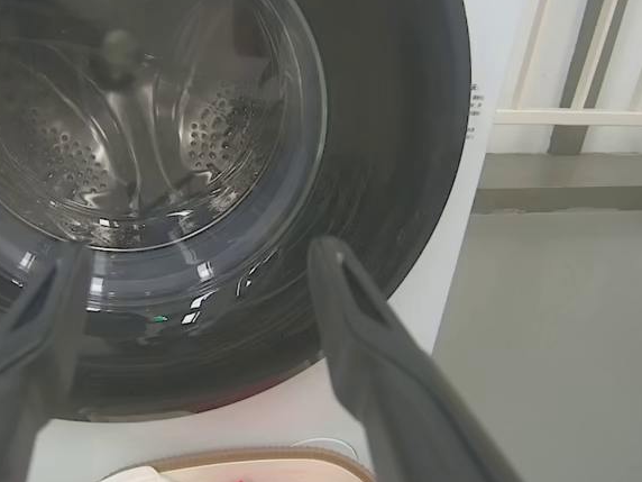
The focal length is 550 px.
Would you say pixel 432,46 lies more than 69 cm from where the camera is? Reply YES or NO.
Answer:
NO
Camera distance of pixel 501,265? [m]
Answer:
1.349 m
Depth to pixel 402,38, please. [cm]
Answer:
38.8 cm
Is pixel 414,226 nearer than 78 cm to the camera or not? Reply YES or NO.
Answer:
YES
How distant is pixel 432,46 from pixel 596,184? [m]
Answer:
1.504 m
